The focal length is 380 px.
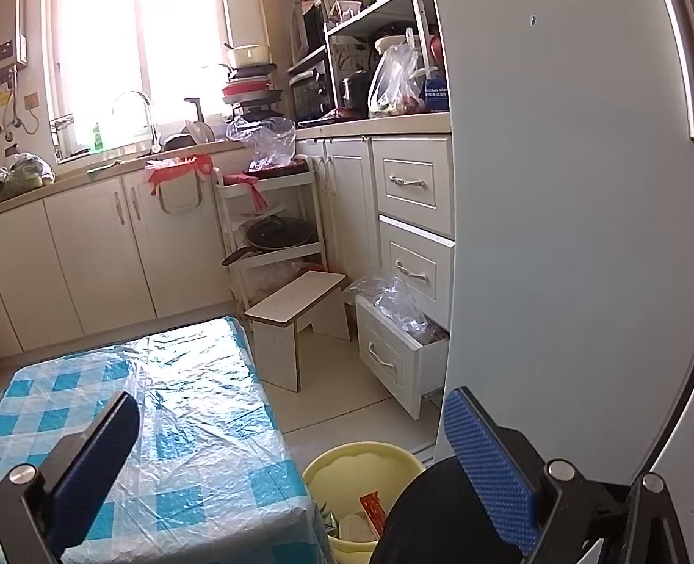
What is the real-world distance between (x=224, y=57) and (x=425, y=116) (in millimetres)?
1561

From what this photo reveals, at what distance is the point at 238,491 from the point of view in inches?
13.53

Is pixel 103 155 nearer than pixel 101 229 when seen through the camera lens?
No

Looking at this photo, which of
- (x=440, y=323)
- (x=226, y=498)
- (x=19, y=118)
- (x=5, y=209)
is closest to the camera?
(x=226, y=498)

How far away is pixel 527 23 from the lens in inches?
11.89

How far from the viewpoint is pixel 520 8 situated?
29.9 centimetres

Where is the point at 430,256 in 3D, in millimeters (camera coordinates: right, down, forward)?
(193, -60, 857)

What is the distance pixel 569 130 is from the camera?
1.040 ft

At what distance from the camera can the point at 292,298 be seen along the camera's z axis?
120.5 centimetres

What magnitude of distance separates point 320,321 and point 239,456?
1063 millimetres

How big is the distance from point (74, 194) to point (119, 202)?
0.685ft

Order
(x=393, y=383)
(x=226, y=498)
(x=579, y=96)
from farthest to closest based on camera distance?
(x=393, y=383), (x=226, y=498), (x=579, y=96)

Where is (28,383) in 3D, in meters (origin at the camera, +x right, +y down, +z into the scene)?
(-0.602, 0.197, 0.510)

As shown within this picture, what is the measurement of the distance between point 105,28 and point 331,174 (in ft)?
5.442

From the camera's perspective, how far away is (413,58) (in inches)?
35.53

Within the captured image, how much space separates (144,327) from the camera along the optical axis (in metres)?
1.497

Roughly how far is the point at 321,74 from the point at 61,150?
4.849 feet

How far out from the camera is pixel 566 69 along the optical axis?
28.7 cm

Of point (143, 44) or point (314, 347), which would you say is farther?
point (143, 44)

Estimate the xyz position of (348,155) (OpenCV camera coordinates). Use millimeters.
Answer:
(11, -383, 1099)

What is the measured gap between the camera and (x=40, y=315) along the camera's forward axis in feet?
4.134

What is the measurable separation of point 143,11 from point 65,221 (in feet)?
4.341
